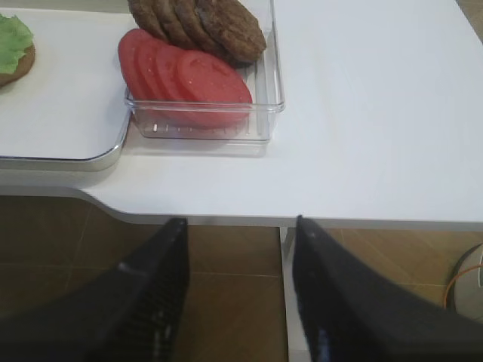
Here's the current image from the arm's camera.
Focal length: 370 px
Q: Check the distance from my fingertips to the lettuce.
A: 391mm
